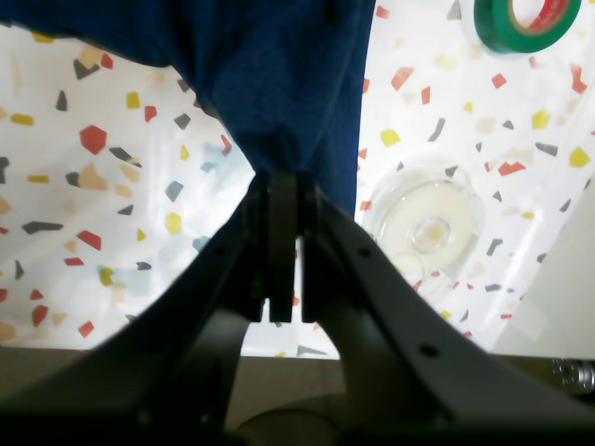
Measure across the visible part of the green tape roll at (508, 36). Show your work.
True span ≈ 5.3 cm
Edge pixels: (475, 26), (570, 26)
Span in pixels = 570 - 475 = 95 px
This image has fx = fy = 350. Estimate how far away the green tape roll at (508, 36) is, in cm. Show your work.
Depth = focal length · true span / span in pixels = 350 · 5.3 / 95 = 19.5 cm
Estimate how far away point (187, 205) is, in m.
0.203
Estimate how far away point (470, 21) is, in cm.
18.5
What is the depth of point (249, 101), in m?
0.144
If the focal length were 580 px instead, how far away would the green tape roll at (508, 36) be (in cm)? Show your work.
Depth = focal length · true span / span in pixels = 580 · 5.3 / 95 = 32.4 cm
